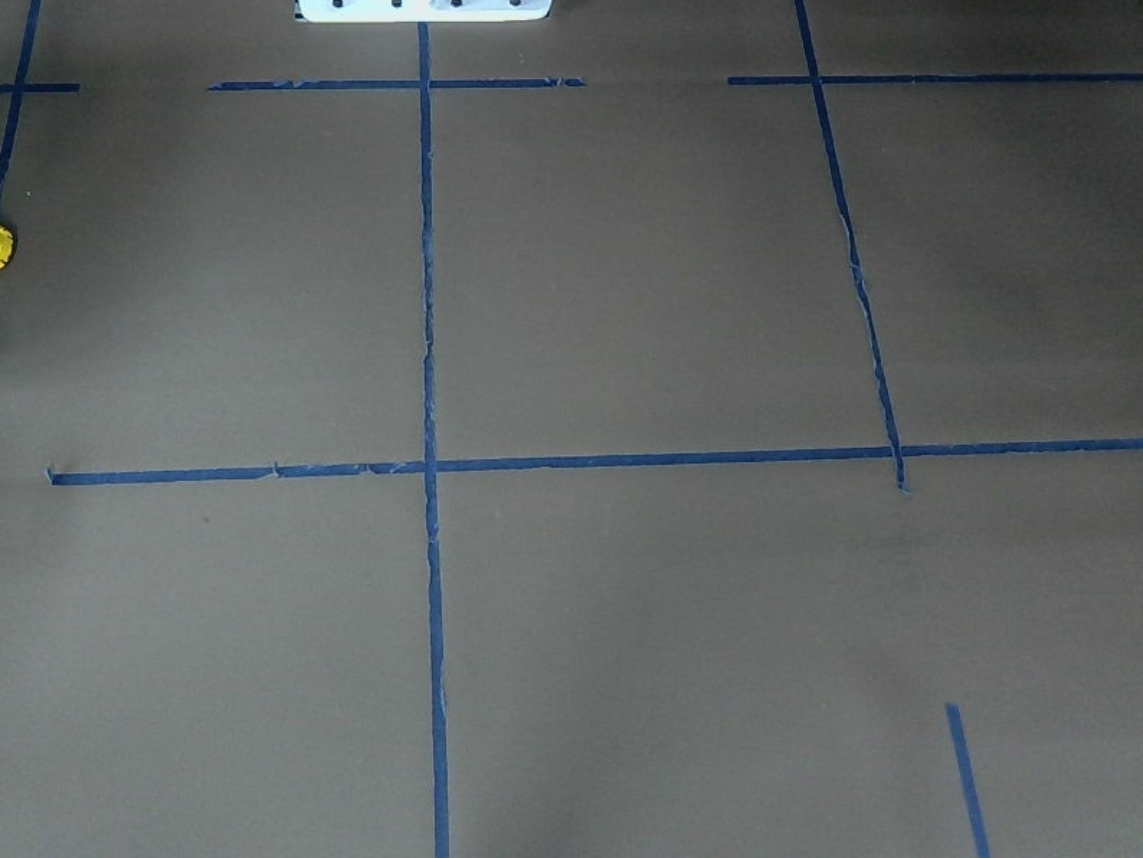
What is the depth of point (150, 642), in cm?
76.8
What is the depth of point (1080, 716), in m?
0.778
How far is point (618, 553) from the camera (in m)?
0.811
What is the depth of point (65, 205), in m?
0.921
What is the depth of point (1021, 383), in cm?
88.6
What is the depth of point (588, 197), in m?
0.955
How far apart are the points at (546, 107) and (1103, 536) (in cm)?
63.1
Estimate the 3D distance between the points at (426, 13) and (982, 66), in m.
0.579
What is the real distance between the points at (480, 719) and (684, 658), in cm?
16.6
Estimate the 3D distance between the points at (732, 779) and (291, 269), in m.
0.562
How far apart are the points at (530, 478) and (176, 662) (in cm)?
31.2
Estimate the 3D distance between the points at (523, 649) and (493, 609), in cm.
3.9
